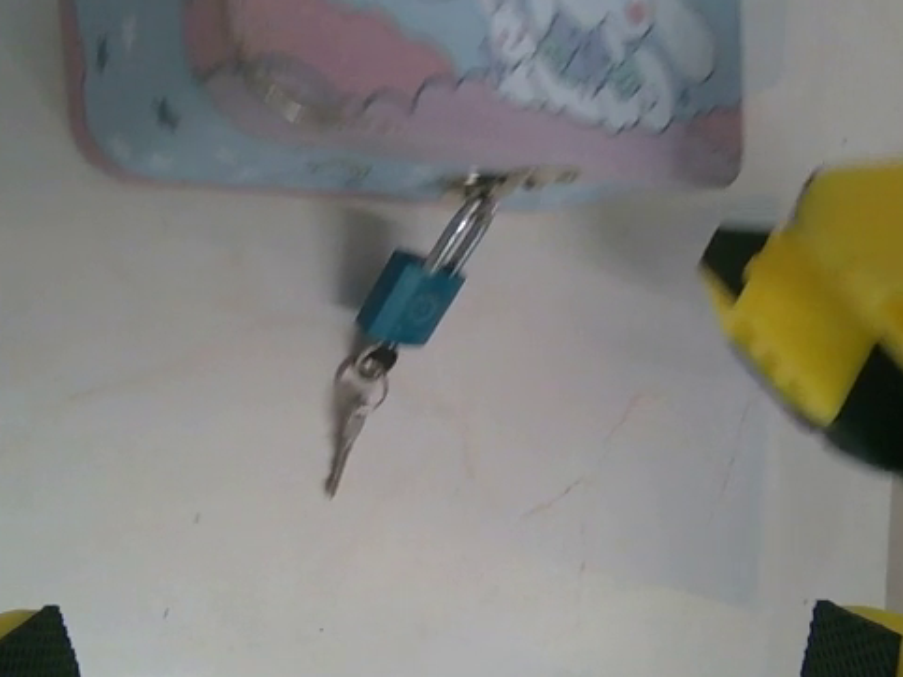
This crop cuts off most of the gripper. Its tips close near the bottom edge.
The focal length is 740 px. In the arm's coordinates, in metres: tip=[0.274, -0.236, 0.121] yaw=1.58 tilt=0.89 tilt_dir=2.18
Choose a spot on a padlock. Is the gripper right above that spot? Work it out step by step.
Padlock: at (410, 300)
Spot straight below the gripper: (108, 532)
Offset right in the picture ≈ 0.072 m
Offset up in the picture ≈ 0.055 m
Picture right, in the arm's axes = (cos(yaw), sin(yaw)) = (cos(1.58), sin(1.58)) = (-0.009, 1.000)
Picture up, in the arm's axes = (-sin(yaw), cos(yaw)) = (-1.000, -0.009)
Move = offset right × picture right + offset up × picture up = 0.072 × (-0.009, 1.000) + 0.055 × (-1.000, -0.009) = (-0.056, 0.072) m
New position = tip + move = (0.274, -0.236) + (-0.056, 0.072) = (0.218, -0.164) m
Length of the move = √((-0.056)² + 0.072²) = 0.091 m
Lined up (within 0.02 m)? 0.091 ≥ 0.02, so no
